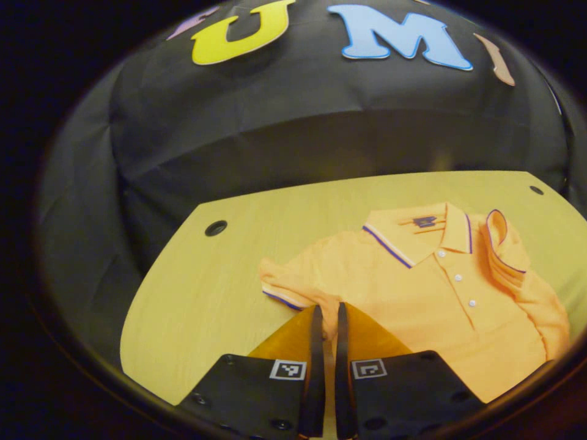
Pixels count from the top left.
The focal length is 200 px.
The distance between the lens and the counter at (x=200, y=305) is 23.3 centimeters.
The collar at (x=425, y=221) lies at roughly 26.1 centimeters from the camera.
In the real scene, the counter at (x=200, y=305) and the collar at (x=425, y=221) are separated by 37.2 centimeters, point to point.
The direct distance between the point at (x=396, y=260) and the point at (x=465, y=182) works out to 32.4 centimeters.
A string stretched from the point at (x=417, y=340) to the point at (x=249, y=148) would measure 53.0 centimeters.
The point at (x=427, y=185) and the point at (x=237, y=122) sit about 48.2 centimeters from each other.
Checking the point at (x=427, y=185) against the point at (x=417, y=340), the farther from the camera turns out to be the point at (x=427, y=185).
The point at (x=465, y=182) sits 31.8 centimeters from the camera.
